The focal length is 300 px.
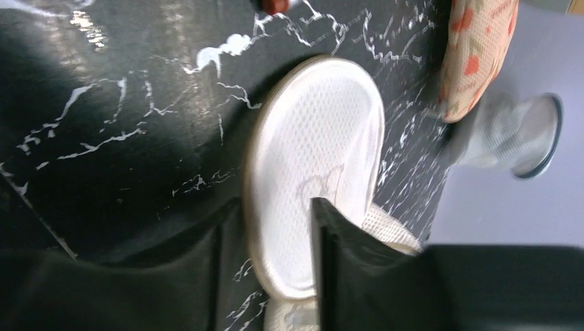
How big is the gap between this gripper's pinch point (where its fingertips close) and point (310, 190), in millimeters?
50

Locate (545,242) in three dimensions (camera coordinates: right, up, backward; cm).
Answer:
(61.3, -17.8, -71.4)

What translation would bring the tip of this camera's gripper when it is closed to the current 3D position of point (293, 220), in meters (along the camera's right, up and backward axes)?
(0.009, -0.016, -0.040)

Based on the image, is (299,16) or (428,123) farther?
(428,123)

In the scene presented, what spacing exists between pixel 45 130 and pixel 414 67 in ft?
0.99

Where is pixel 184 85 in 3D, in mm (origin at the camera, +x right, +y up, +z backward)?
(-42, 32, -115)

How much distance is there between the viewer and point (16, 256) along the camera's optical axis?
0.111 ft

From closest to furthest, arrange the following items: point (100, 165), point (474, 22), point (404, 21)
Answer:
point (100, 165) → point (404, 21) → point (474, 22)

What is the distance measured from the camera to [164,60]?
0.347 ft

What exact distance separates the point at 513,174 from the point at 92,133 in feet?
2.15

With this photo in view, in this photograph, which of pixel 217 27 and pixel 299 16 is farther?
pixel 299 16

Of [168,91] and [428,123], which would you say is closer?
[168,91]

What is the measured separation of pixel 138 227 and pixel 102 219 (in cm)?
1.5

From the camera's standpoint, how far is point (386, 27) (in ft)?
0.73

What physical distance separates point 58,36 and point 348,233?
0.10 meters

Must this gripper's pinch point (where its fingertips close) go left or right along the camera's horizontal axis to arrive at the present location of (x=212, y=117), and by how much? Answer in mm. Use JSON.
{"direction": "left", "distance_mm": 27}

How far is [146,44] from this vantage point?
99mm

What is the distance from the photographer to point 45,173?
9.0cm

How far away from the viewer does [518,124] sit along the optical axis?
19.10 inches

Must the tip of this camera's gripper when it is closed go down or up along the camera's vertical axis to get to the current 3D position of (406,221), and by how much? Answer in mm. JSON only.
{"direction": "down", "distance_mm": 80}

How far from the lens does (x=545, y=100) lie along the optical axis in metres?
0.50

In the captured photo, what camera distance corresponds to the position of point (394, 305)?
47 mm

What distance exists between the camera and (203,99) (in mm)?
124

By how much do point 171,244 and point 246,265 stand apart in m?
0.12

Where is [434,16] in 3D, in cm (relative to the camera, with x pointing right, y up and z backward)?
(13.9, 14.9, -29.0)

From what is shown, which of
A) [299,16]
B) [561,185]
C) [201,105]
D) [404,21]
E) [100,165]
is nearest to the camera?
[100,165]

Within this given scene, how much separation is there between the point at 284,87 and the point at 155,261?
10.5 cm
